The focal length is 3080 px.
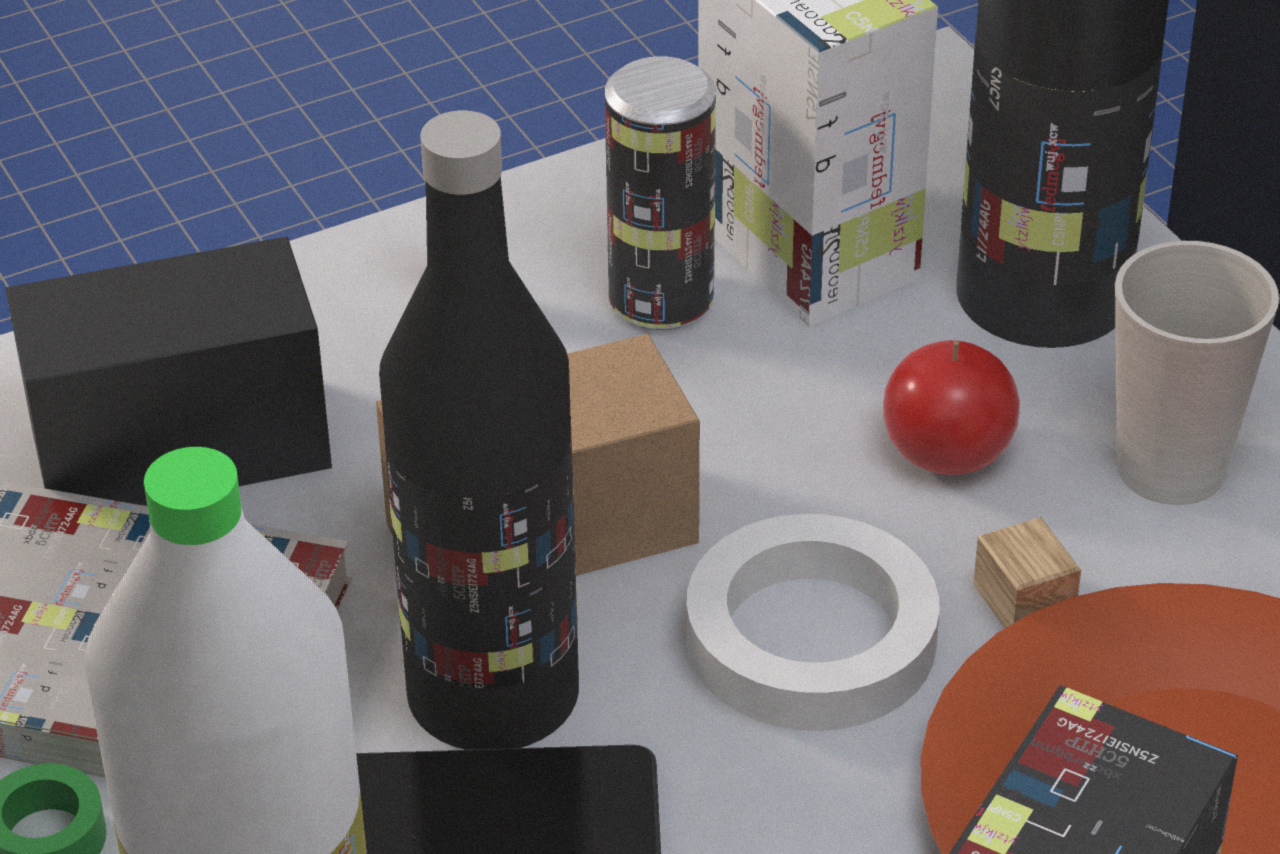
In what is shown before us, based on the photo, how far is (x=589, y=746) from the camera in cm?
131.6

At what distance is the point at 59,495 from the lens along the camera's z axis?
1413 mm

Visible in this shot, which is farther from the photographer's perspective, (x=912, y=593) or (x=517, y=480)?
(x=912, y=593)

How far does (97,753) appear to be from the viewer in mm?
1306

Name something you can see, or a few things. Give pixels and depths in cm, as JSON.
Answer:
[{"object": "cup", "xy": [1186, 377], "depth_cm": 137.4}]

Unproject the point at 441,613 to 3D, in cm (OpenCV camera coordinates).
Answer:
(-8.2, 7.7, 127.4)

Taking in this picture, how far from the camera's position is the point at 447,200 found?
45.54 inches

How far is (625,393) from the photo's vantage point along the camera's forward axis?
1382 mm

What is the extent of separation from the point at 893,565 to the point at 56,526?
0.379 metres

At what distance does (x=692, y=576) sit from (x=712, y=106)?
23.7 centimetres

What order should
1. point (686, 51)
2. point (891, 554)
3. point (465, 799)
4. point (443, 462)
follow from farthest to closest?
point (686, 51), point (891, 554), point (465, 799), point (443, 462)

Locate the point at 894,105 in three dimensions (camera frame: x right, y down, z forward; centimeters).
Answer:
(12.2, -15.4, 147.5)

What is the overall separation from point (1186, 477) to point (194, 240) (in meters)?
1.605

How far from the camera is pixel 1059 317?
59.41 inches

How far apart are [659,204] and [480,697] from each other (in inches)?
11.52

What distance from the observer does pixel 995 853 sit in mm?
1005

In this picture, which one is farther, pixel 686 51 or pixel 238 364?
pixel 686 51

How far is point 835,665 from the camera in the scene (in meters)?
1.328
